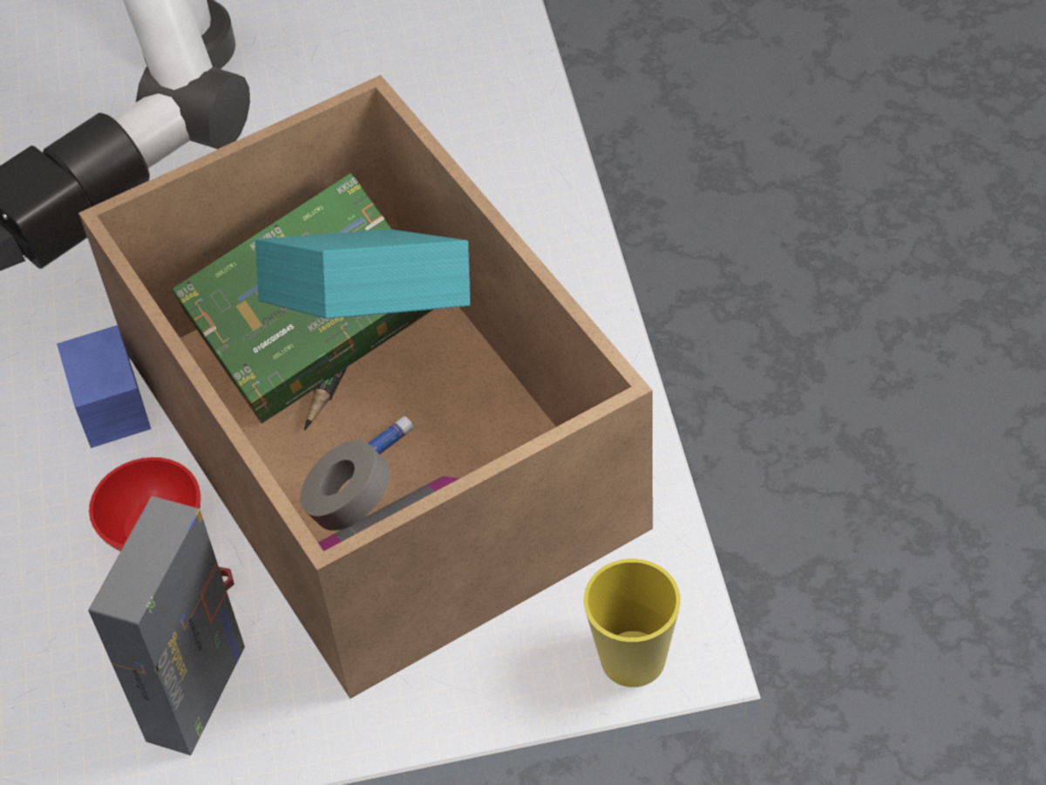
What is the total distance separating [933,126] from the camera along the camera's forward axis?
107.22 inches

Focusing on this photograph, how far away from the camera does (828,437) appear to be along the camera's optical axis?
2406mm

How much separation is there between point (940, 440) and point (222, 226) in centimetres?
115.5

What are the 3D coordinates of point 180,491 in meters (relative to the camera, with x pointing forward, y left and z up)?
(1.489, 0.262, -0.076)

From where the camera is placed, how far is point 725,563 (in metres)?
2.30

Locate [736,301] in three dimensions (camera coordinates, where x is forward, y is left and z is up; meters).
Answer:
(2.548, -0.280, 0.119)

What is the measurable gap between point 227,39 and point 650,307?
90.7 centimetres

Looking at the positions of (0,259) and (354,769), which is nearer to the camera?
(354,769)

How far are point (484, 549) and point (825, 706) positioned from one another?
37.01 inches

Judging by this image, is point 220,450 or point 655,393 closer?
point 220,450

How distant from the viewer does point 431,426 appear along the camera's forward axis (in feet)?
5.01

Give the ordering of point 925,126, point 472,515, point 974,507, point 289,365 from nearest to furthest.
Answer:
point 472,515, point 289,365, point 974,507, point 925,126

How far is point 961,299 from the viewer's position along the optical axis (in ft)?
8.30

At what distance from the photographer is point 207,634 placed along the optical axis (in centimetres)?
134.1

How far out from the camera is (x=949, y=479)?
7.736 ft

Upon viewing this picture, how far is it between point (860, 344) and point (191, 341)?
3.744ft

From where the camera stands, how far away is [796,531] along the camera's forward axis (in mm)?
2324
